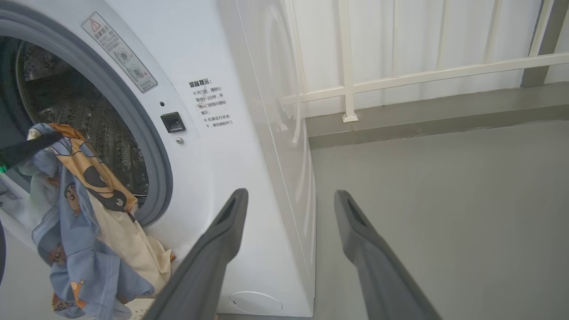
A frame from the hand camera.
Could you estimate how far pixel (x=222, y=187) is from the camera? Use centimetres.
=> 25
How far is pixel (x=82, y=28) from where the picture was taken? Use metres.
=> 0.19
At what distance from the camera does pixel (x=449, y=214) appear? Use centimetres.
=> 57
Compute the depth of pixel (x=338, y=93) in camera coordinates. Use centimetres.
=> 91
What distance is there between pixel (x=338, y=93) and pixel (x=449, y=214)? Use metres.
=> 0.58
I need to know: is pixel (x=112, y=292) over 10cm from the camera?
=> yep
